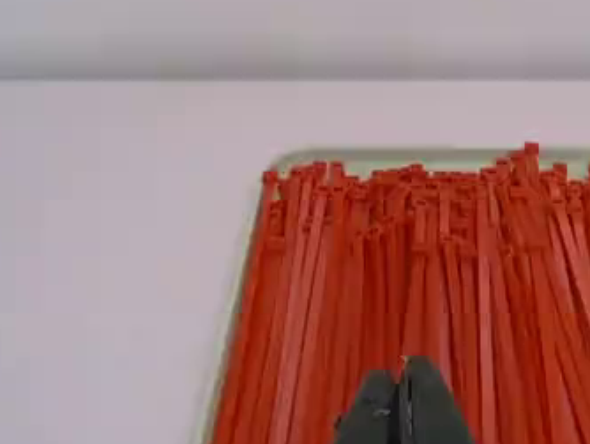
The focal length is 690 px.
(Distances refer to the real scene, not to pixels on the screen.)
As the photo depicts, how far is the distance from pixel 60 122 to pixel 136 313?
0.714 feet

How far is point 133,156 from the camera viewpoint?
481 millimetres

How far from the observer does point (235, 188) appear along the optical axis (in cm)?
44.5

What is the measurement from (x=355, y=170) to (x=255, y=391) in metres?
0.178

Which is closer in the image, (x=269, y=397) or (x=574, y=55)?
(x=269, y=397)

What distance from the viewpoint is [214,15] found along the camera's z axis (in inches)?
21.95

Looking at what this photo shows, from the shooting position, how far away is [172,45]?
0.577 meters

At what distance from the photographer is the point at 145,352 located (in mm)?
346

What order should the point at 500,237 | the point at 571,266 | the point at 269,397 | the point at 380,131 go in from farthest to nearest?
the point at 380,131 > the point at 500,237 > the point at 571,266 > the point at 269,397

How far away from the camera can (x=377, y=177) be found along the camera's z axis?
0.424 m

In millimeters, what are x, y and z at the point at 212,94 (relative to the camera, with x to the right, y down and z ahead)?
(-63, -100, 547)

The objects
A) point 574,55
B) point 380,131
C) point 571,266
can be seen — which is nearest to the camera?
point 571,266

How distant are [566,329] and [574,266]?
0.043m

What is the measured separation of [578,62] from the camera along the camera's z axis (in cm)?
54.6

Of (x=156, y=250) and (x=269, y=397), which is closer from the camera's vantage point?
(x=269, y=397)

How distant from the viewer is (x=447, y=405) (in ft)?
0.257

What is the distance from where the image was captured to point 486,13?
0.530 m

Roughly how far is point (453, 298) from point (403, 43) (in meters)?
0.283

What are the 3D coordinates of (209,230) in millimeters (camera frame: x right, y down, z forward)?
(-48, 4, 414)

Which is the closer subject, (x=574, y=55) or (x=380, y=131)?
(x=380, y=131)

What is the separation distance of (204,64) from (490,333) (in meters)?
0.363

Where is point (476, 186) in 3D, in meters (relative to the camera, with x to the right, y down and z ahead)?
(0.112, -0.022, 0.417)

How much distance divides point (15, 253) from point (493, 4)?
38.2cm
